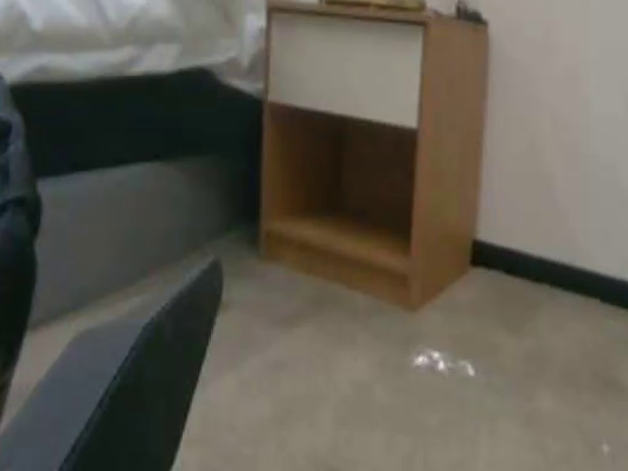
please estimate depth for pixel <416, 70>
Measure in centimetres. ~105.9 centimetres
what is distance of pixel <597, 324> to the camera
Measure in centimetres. ~112.3 centimetres
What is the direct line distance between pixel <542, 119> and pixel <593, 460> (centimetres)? ~67.3 centimetres
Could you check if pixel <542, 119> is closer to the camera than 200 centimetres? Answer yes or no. yes
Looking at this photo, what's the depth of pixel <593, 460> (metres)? ~0.750 metres
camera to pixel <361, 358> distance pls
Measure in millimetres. ~985 millimetres
